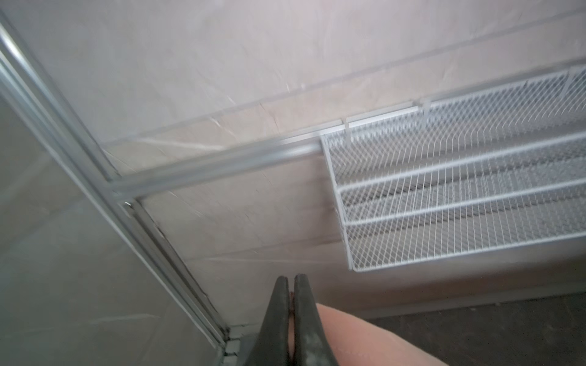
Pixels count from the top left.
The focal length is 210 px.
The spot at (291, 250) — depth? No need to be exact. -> Close to 41 cm.
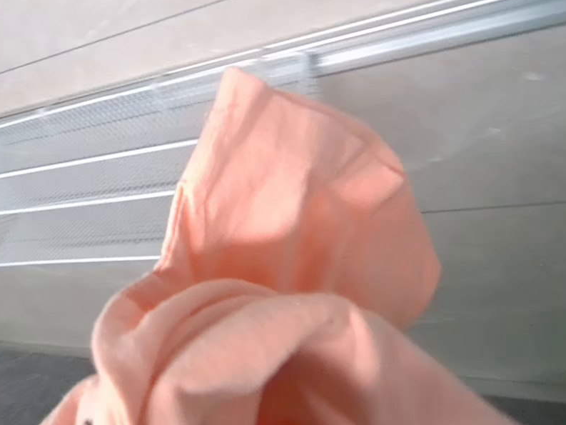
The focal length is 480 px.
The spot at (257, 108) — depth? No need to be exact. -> Close to 15 cm.
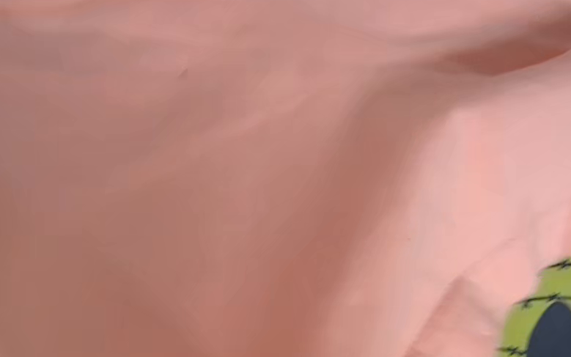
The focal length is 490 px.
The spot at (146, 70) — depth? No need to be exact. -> Close to 16 cm.
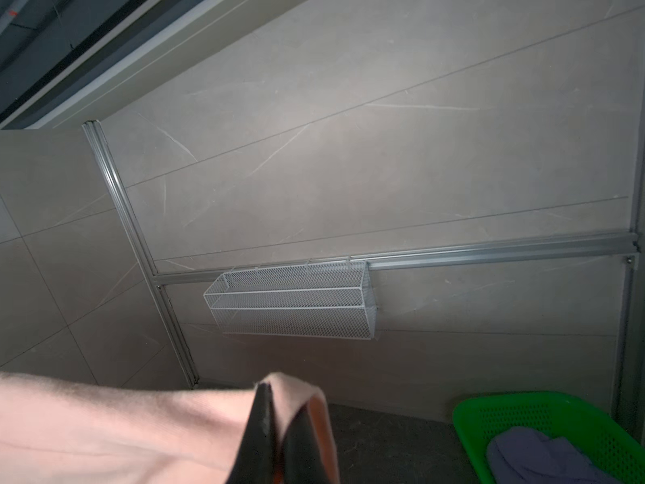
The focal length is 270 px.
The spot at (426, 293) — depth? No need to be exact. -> Close to 67 cm.
